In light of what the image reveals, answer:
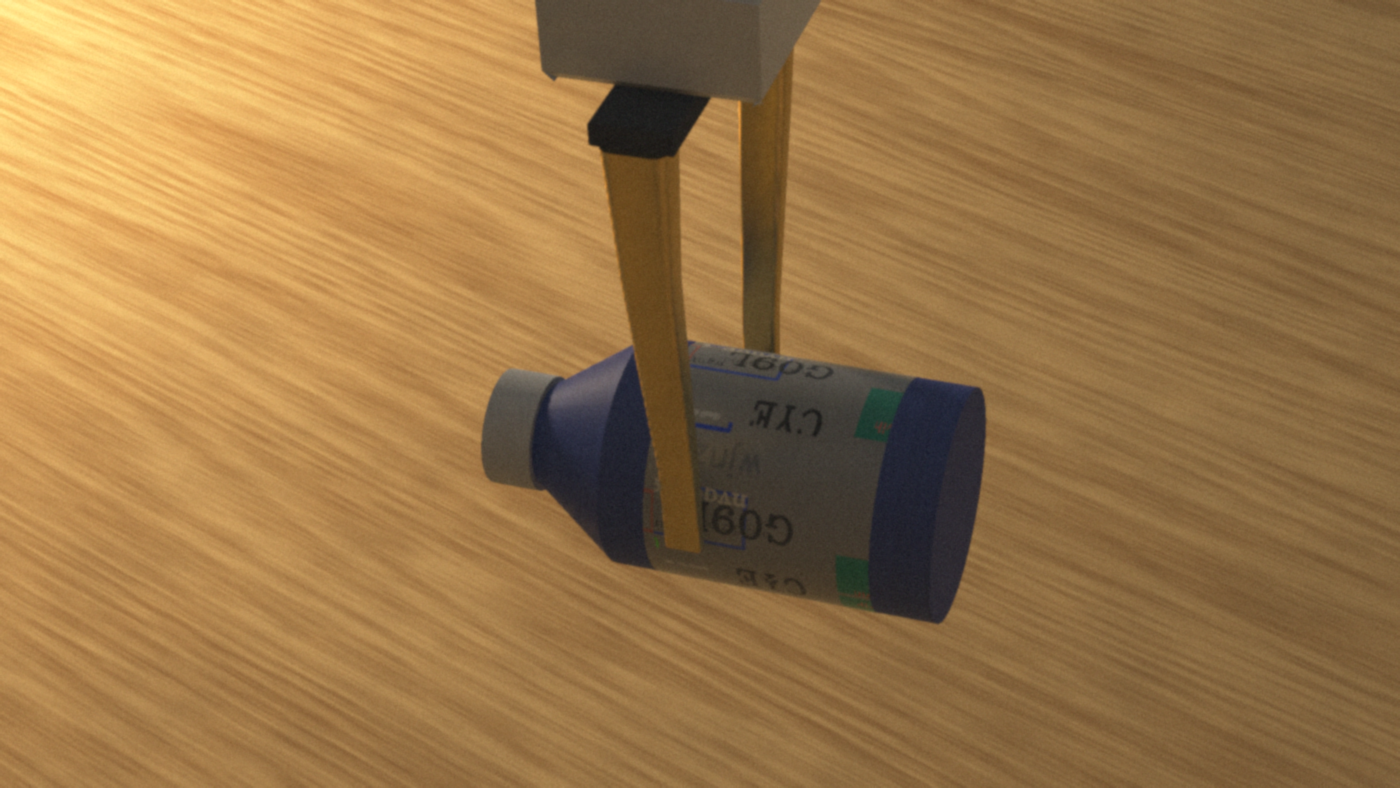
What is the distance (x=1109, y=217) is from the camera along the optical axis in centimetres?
130.9

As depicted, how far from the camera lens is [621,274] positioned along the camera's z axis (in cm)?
50.7

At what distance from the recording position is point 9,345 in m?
1.180

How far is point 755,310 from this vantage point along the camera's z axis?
601 millimetres

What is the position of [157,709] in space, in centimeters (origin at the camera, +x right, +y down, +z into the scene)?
(-22.5, 13.1, 98.2)

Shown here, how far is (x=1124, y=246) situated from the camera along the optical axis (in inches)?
50.65

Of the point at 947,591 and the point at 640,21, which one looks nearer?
the point at 640,21

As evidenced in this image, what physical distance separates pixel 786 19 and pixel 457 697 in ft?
1.823

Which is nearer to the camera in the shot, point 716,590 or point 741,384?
point 741,384

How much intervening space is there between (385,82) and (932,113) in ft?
1.064

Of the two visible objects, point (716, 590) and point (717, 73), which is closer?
point (717, 73)

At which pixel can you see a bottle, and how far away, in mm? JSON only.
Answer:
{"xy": [772, 473], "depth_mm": 561}

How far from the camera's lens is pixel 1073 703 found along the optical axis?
3.290 feet

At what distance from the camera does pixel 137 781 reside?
94.9cm

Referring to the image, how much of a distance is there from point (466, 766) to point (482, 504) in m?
0.166

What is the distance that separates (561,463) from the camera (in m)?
0.586

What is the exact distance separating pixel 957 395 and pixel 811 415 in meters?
0.036

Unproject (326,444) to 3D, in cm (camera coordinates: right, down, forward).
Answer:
(-17.8, 2.4, 112.6)
